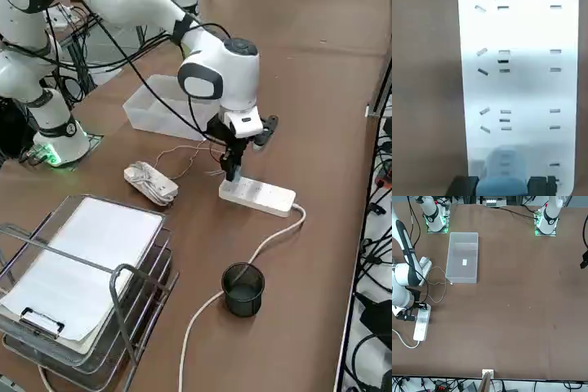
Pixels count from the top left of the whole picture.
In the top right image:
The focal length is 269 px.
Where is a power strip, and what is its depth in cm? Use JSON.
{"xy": [521, 89], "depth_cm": 18.5}
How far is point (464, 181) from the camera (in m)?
0.13
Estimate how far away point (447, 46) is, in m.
0.20
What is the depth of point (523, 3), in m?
0.17
